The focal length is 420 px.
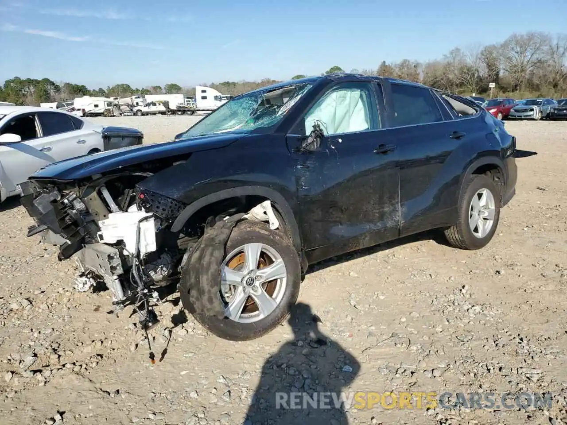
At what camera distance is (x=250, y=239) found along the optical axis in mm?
2938

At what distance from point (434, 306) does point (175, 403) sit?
7.22ft

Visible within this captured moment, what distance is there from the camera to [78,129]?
26.3ft

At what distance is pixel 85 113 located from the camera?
4772cm

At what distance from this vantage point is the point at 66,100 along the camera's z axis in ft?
246

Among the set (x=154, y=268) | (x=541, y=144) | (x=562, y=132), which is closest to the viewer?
(x=154, y=268)

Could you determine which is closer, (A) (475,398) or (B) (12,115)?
(A) (475,398)

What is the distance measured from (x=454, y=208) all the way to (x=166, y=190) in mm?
2916

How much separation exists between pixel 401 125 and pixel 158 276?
100 inches

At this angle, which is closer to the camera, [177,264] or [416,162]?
[177,264]

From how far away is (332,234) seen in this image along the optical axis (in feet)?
11.1

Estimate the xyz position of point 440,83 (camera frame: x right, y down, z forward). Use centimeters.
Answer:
(2303, -1893, 6128)

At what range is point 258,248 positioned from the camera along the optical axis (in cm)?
299

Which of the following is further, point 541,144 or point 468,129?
point 541,144

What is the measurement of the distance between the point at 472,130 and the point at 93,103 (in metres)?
55.8

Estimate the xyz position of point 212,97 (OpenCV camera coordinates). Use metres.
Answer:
(-10.04, -16.39, 59.38)

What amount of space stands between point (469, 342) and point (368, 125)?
6.48 feet

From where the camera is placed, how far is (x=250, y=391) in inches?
102

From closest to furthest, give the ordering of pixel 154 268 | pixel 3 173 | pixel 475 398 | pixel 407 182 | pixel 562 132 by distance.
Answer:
1. pixel 475 398
2. pixel 154 268
3. pixel 407 182
4. pixel 3 173
5. pixel 562 132

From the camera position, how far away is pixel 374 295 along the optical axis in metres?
3.75

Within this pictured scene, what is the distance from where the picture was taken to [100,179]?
276 centimetres

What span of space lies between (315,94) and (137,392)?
2.57 m

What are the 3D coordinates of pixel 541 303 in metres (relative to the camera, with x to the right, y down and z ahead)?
(2.15, 0.75, 3.48)
